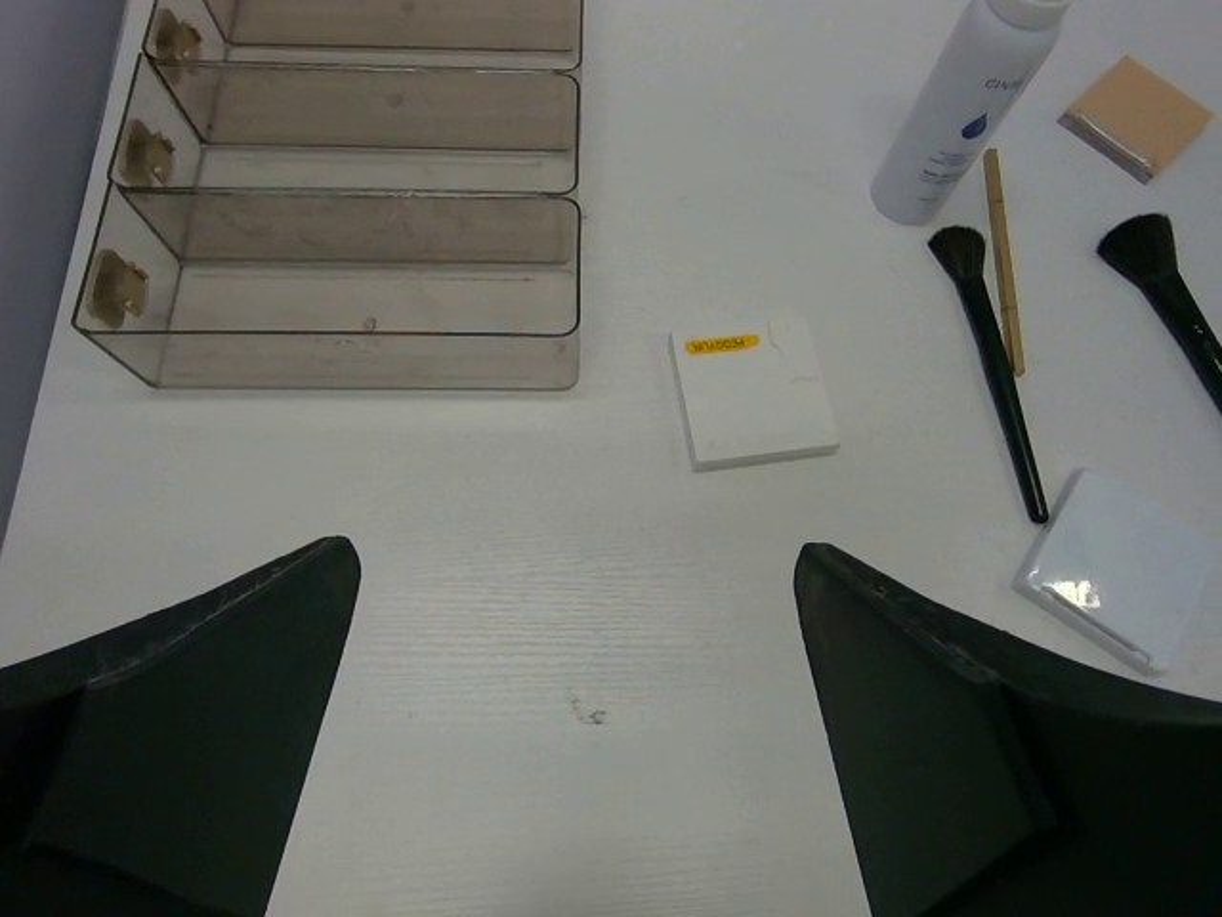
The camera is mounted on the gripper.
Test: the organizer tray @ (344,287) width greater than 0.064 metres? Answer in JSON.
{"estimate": true}
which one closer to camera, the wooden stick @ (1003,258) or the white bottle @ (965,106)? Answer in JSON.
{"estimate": "white bottle"}
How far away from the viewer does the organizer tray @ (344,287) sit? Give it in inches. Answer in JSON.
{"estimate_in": 16.0}
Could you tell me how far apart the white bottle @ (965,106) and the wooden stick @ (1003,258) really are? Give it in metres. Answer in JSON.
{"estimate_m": 0.104}
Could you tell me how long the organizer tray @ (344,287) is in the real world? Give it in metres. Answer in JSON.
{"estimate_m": 0.237}
